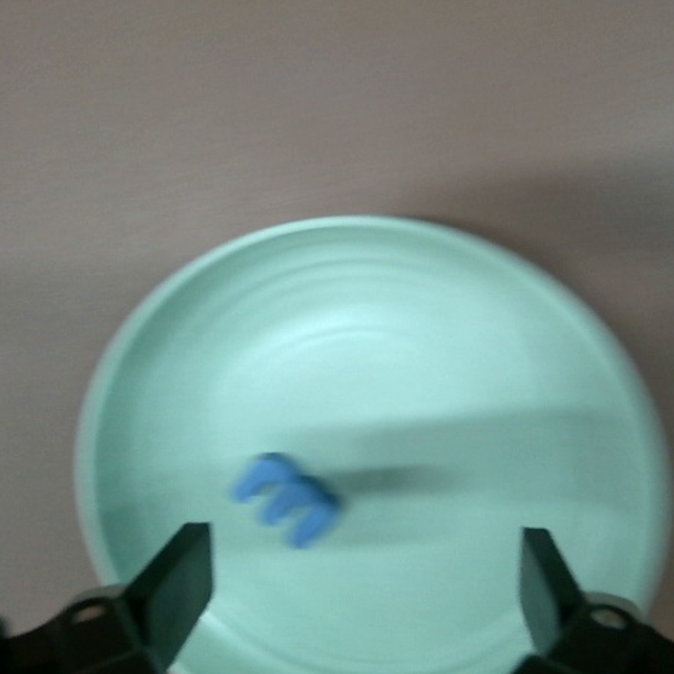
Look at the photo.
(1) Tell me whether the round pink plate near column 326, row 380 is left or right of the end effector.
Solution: Not found.
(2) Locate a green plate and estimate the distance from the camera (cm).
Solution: column 413, row 371, 19.6cm
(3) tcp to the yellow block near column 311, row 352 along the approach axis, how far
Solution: No yellow block in this image.
